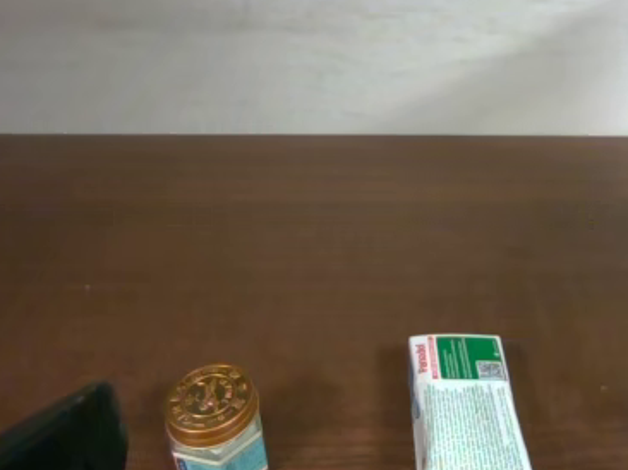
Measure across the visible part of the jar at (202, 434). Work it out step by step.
True size ≈ 3.9 cm
Opposite edges: (170, 439), (261, 426)
Apparent size = √((261 − 170)² + (439 − 426)²) = 92 px
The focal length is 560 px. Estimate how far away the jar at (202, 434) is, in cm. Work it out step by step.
Distance = focal length × true size / apparent size = 560 × 3.9 / 92 = 23.7 cm
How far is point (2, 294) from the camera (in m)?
0.388
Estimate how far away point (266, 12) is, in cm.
56.9
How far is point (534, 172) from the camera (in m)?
0.557
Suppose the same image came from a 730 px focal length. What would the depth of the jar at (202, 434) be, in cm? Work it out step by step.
Distance = focal length × true size / apparent size = 730 × 3.9 / 92 = 30.9 cm
